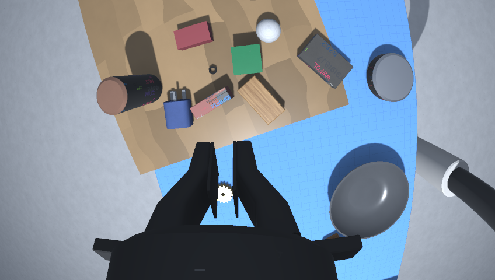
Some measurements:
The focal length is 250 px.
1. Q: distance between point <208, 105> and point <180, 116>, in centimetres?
approximately 5 cm
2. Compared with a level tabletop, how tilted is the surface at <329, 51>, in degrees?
approximately 0 degrees
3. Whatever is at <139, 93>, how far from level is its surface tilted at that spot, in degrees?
approximately 90 degrees
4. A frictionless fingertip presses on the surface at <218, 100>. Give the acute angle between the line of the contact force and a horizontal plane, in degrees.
approximately 90 degrees
